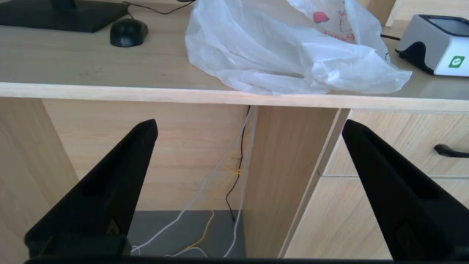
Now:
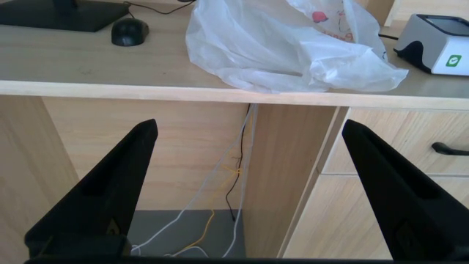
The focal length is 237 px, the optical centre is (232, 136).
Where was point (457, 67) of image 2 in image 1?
[460, 68]
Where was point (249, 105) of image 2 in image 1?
[249, 106]
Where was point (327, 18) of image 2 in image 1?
[328, 19]
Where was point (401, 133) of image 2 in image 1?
[403, 135]
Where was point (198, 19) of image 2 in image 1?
[197, 19]
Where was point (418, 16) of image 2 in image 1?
[420, 16]
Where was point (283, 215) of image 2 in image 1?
[283, 216]
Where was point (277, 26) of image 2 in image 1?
[278, 27]
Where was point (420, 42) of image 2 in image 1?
[422, 43]
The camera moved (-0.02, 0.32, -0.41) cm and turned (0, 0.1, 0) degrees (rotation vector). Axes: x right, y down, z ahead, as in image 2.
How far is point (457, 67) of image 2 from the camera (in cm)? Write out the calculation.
In image 1: (460, 68)
Lens distortion: too large to triangulate
Estimated depth ≈ 37.1 cm
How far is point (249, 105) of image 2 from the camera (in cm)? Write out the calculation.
In image 1: (249, 106)
Lens distortion: small
Corrected for the turn = (249, 106) rotated by (0, -0.1, 0) degrees = (249, 106)
Disparity in y = 106 − 105 = 1 px, too small to triangulate
Estimated depth ≈ 83.5 cm
